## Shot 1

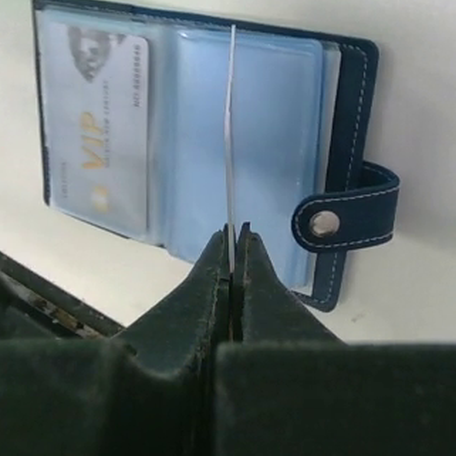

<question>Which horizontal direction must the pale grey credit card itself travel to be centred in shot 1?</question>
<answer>Right.</answer>
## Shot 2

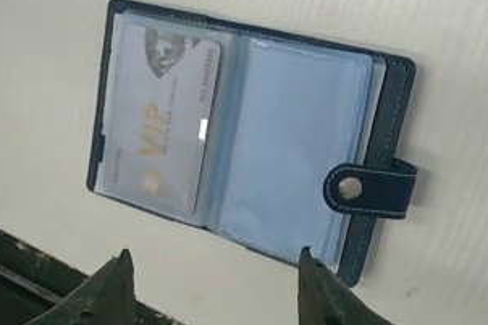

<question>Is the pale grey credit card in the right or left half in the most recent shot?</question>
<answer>Left.</answer>
